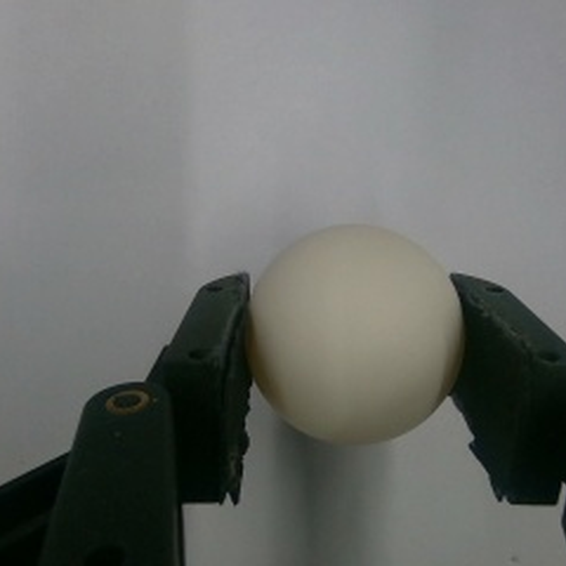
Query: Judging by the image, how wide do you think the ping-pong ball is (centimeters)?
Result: 3 cm.
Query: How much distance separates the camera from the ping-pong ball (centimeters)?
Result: 7 cm.
